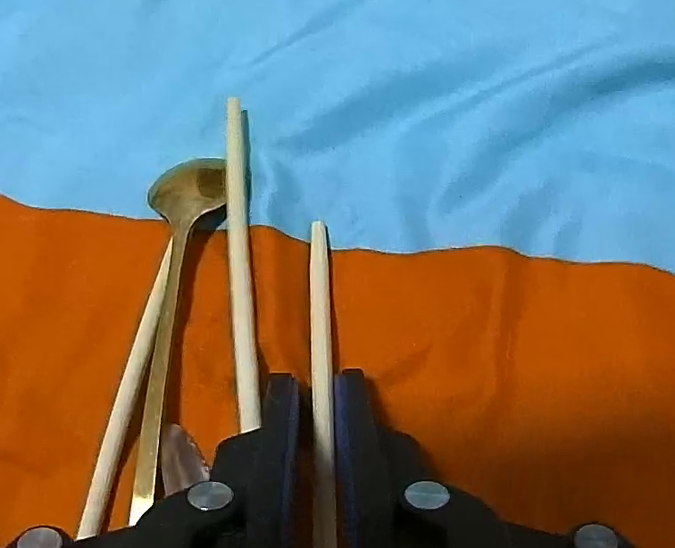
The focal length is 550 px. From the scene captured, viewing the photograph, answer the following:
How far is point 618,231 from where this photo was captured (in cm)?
13.4

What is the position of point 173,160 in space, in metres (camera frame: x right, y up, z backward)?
(-0.049, 0.034, -0.158)

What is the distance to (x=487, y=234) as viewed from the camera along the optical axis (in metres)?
0.14

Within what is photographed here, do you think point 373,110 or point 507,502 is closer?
point 507,502

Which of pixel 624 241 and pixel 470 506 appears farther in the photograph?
pixel 624 241

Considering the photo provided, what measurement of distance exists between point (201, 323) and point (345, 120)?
0.07m

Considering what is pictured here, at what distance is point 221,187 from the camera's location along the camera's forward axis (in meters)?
0.15

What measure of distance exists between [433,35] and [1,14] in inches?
7.51

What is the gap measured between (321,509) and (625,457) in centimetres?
6.9

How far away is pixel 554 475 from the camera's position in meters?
0.11

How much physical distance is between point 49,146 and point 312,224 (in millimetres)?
100

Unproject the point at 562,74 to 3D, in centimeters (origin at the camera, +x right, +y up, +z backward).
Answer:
(6.9, 5.9, -14.9)

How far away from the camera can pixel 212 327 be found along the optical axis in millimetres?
132

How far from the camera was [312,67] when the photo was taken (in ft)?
0.54

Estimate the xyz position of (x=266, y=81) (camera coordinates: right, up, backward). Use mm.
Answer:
(-22, 60, -164)

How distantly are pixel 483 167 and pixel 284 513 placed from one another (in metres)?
0.10

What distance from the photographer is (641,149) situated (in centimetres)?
14.2

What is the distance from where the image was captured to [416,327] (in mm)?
128

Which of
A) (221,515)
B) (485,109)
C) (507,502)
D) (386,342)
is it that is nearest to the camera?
(221,515)

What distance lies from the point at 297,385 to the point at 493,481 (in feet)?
0.16

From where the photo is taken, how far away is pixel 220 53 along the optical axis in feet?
0.56

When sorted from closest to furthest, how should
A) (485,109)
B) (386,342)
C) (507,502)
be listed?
(507,502)
(386,342)
(485,109)
